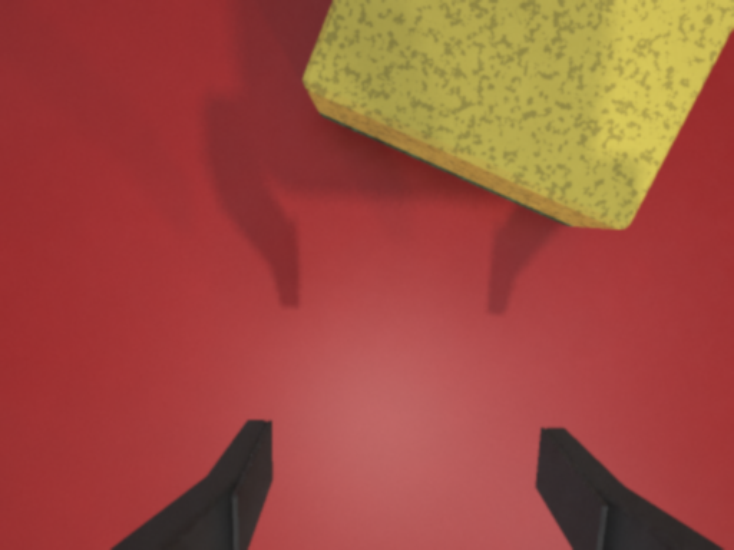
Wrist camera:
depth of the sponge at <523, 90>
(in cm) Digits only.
12.8
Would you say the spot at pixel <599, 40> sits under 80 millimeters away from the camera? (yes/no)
No
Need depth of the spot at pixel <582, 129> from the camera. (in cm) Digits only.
12.9
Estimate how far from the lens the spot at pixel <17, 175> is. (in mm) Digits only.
172
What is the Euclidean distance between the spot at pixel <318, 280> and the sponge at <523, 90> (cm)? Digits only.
10.0
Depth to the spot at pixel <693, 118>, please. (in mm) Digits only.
165
